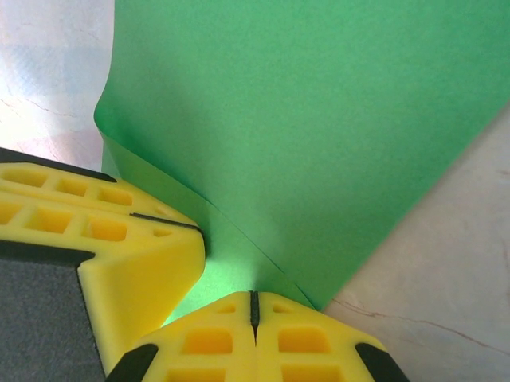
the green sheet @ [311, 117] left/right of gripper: right
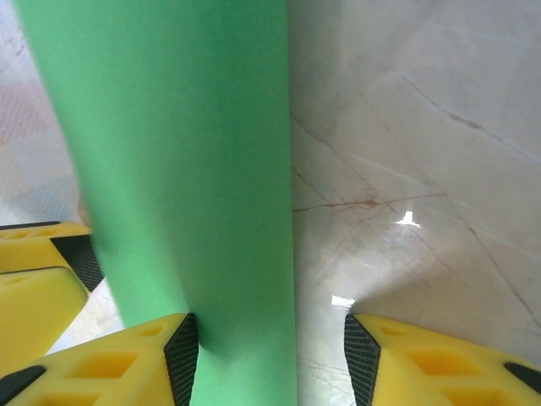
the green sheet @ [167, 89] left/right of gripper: left
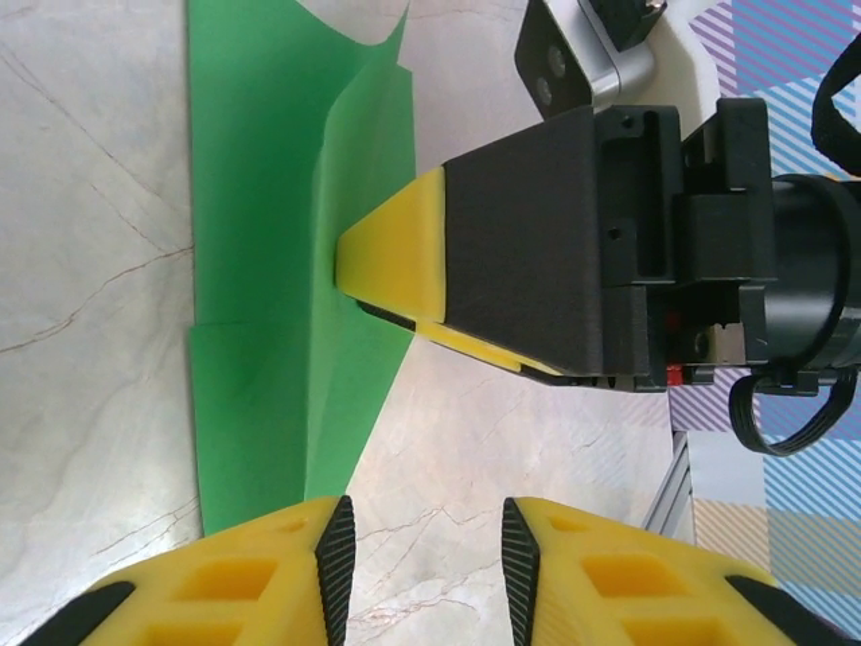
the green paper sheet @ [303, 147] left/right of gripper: left
